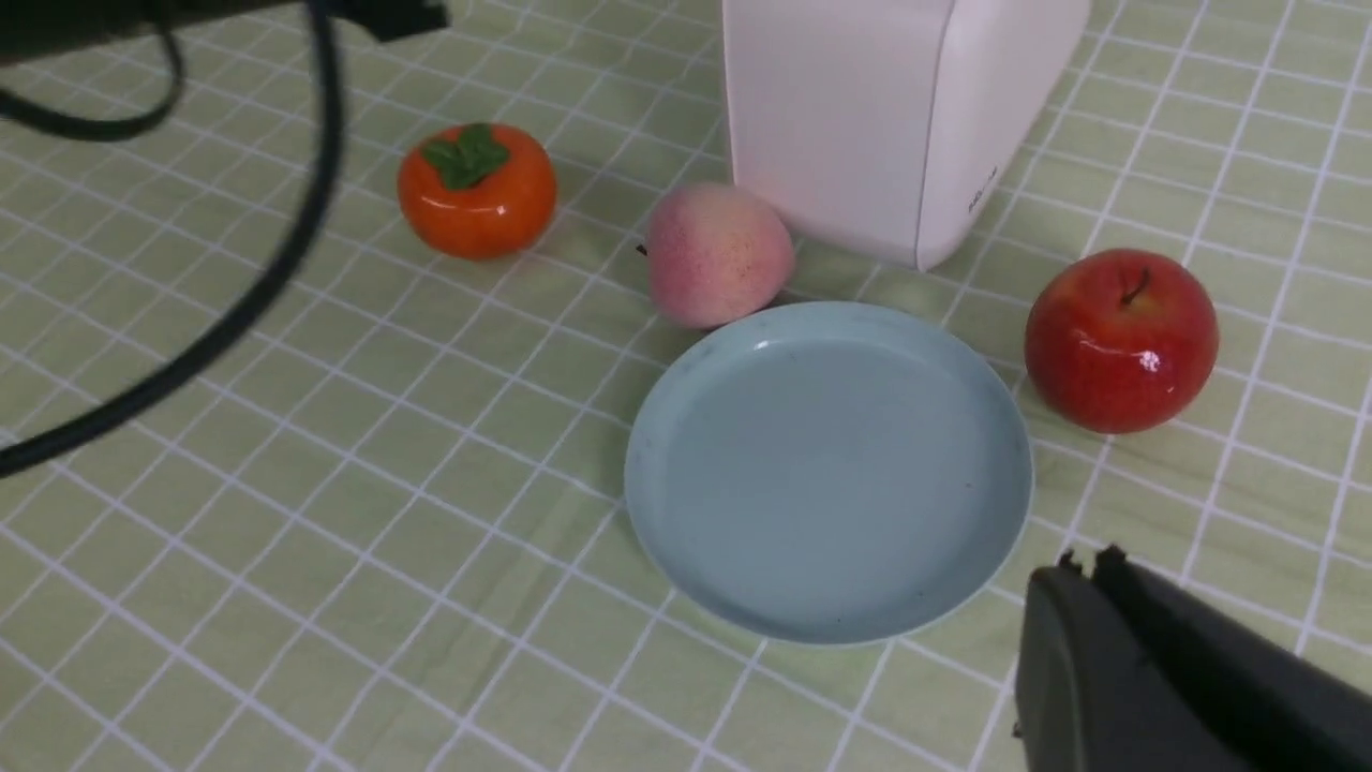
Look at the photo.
Which way should the wrist shift in the image, right or left, to go from hovering above the pink peach to hovering above the red apple?
Answer:
right
Would it be a mistake to say the glossy orange persimmon is smaller than the round light blue plate located at [831, 462]?
Answer:
no
Would it be false to say the glossy orange persimmon is to the left of the red apple from the camera's view?
Answer:
no
If a robot sorting these two by position mixed up its rule and ordered them right-to-left instead of left-to-right, which comes first, the glossy orange persimmon or the pink peach?
Answer:
the pink peach
Which side of the photo, bottom or top, should a crop start from so that the red apple disappears before the glossy orange persimmon?
Answer:
bottom
Answer true or false: the glossy orange persimmon would be the shorter one if set beside the round light blue plate located at [831, 462].
Answer:
true
